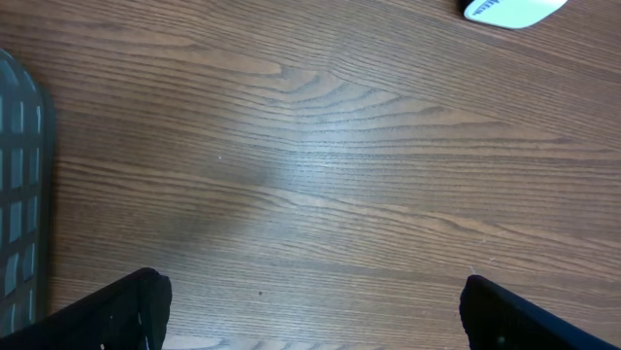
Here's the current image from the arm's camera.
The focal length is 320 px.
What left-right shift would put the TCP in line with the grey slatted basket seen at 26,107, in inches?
8.0 in left
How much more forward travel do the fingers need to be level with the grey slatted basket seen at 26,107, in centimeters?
14.9 cm
